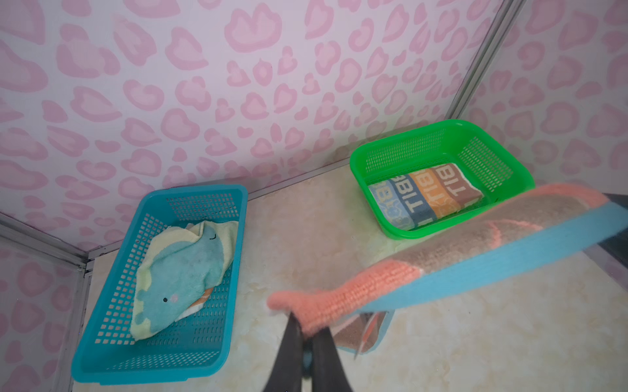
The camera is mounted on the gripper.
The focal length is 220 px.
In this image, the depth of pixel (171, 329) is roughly 0.466 m.
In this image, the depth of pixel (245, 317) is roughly 0.472 m.
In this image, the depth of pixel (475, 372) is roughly 0.399 m.
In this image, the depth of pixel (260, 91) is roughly 0.468 m.
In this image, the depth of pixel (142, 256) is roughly 0.497 m.
